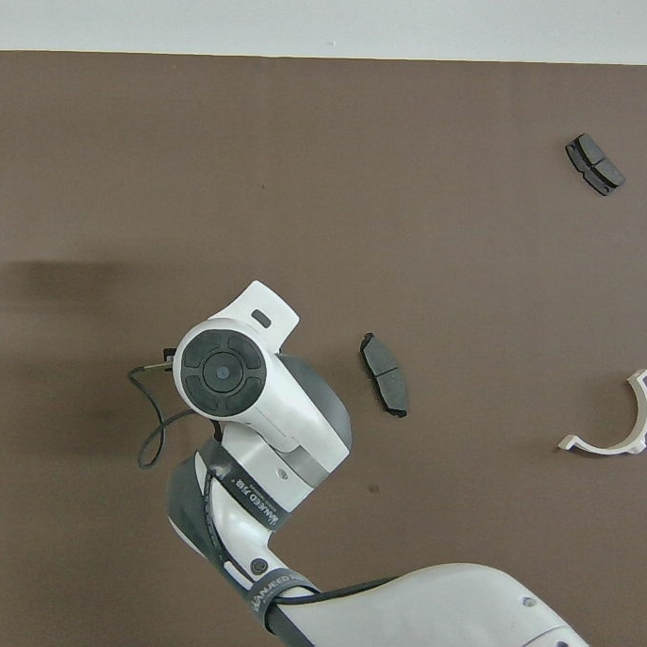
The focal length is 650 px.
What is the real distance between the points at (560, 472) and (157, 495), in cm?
53.2
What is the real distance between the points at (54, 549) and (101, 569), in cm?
6.7
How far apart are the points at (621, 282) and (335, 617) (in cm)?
67.5
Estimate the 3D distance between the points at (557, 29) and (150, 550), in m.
0.929
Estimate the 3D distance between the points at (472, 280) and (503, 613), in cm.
56.5
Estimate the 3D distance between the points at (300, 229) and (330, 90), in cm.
21.1
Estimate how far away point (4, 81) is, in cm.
92.1
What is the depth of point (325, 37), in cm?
94.1
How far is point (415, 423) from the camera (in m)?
0.862
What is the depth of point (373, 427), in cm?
86.0
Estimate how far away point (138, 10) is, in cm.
94.0
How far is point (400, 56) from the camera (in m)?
0.934
